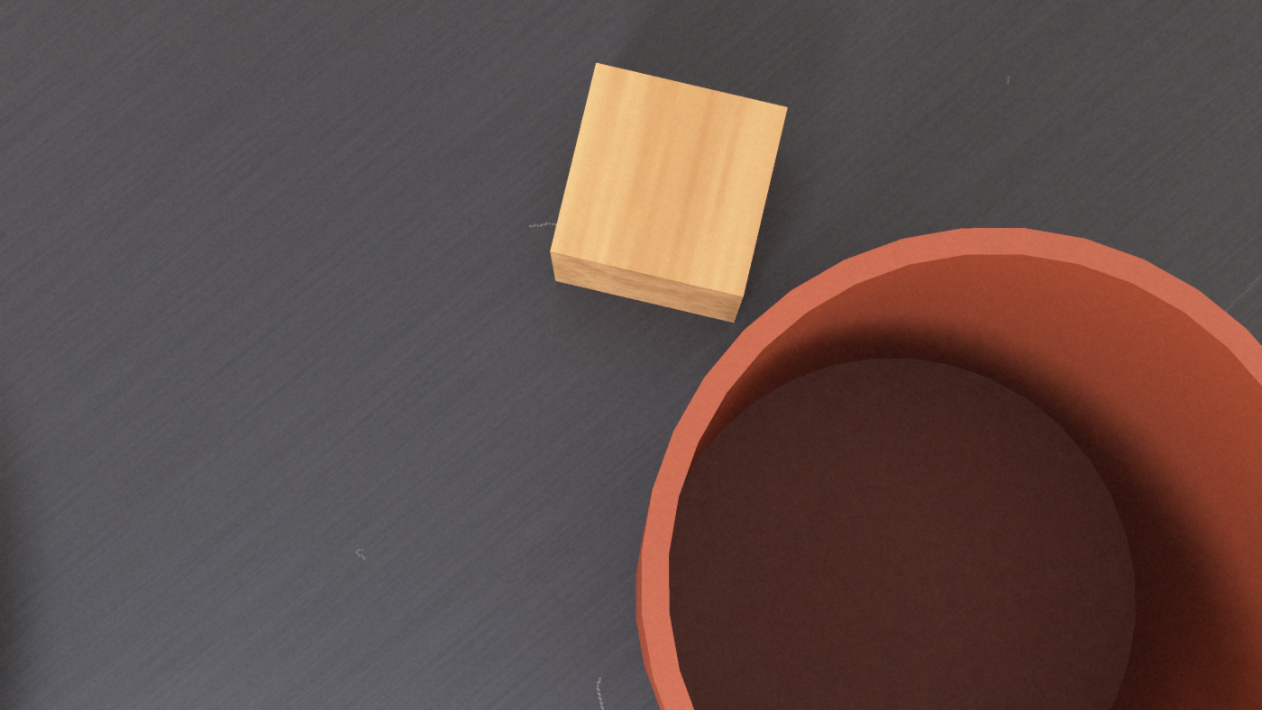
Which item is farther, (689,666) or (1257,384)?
(689,666)

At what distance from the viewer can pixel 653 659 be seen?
258 millimetres

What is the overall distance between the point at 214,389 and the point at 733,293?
3.34 inches

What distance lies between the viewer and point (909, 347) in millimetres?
349

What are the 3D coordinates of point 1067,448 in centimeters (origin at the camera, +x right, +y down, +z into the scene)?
(6.7, 1.4, 36.1)

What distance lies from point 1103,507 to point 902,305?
0.076 metres

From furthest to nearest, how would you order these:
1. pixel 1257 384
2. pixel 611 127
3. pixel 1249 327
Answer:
pixel 1249 327 → pixel 611 127 → pixel 1257 384

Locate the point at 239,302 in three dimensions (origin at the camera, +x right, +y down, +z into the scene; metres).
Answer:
(-0.061, -0.008, 0.368)

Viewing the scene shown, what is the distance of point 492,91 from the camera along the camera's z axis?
372 mm

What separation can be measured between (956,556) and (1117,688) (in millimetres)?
31

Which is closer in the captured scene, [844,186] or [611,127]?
[611,127]

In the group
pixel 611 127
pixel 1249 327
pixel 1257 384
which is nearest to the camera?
pixel 1257 384

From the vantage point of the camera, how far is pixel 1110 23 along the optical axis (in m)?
0.373

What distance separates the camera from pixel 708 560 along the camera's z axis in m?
0.359

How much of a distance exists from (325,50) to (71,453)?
0.074m

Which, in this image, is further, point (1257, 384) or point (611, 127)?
point (611, 127)

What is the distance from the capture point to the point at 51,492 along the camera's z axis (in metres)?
0.364

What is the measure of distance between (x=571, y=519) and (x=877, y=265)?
0.370 feet

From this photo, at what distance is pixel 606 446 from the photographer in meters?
0.365

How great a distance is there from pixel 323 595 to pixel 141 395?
0.042 m

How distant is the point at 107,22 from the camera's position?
373 mm

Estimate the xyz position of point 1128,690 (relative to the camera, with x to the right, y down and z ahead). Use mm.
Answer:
(74, 50, 351)

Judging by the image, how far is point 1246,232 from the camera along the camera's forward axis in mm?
370
